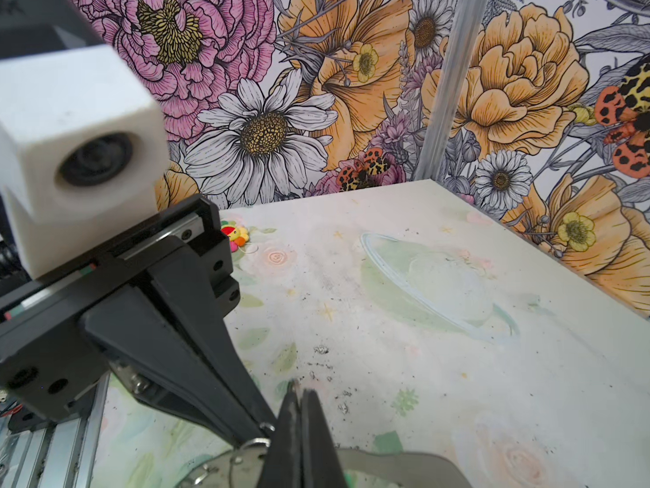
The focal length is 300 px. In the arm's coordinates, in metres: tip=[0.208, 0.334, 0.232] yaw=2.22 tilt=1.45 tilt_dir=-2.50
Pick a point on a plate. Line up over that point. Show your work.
Plate: at (395, 463)
Spot straight below the gripper: below the picture
Error right in the picture ~ 0.092 m
Error up in the picture ~ 0.071 m
Picture right, in the arm's axes = (cos(yaw), sin(yaw)) = (cos(2.22), sin(2.22)) = (-0.605, 0.797)
Picture up, in the arm's axes = (-sin(yaw), cos(yaw)) = (-0.797, -0.605)
Move = error right * picture right + error up * picture up = 0.092 * (-0.605, 0.797) + 0.071 * (-0.797, -0.605) = (-0.112, 0.030) m
Target = tip + move = (0.208, 0.334) + (-0.112, 0.030) = (0.096, 0.364) m
Length of the move = sqrt((-0.112)**2 + 0.030**2) = 0.116 m
Lined up before the move (within 0.02 m)? 0.116 >= 0.02, so no
